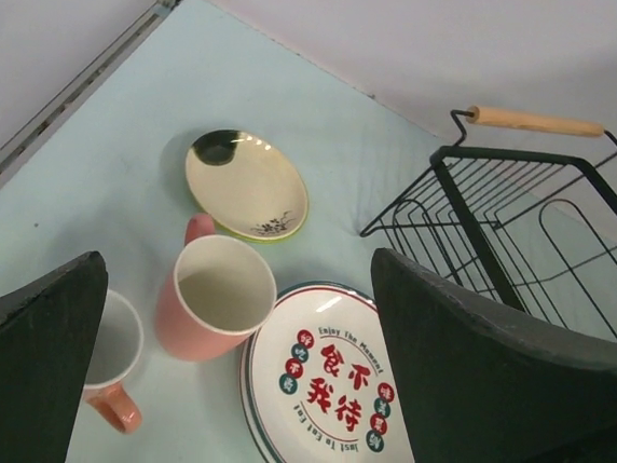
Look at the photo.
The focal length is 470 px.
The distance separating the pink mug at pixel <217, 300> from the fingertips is 0.266 m.
